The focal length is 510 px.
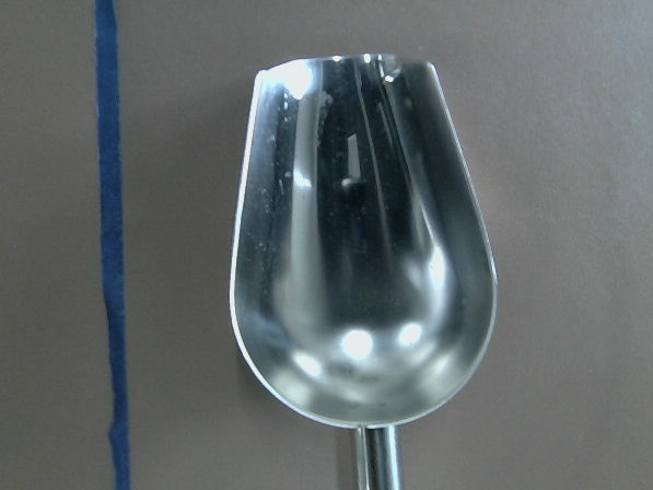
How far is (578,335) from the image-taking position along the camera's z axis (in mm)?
232

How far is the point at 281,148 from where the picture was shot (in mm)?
219

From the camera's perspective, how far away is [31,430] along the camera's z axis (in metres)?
0.234

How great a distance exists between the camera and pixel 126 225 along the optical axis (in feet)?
0.746

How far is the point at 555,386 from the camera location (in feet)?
0.767

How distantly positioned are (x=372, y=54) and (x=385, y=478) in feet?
0.630

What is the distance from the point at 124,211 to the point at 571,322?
0.687 feet

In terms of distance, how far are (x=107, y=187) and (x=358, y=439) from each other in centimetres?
16.1

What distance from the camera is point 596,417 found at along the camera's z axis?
0.235 metres

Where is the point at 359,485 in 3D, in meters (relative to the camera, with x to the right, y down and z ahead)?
(0.015, 0.112, 0.236)

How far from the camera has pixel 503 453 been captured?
9.30 inches

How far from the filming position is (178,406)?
0.766 feet

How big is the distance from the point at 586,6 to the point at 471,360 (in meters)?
0.166

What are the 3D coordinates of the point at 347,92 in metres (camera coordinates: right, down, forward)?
(0.009, -0.065, 0.216)

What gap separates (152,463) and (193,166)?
0.138 metres

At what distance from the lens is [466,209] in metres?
0.225

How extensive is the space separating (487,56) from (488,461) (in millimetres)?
185

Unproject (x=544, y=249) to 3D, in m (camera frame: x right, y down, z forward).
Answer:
(0.099, 0.002, 0.229)
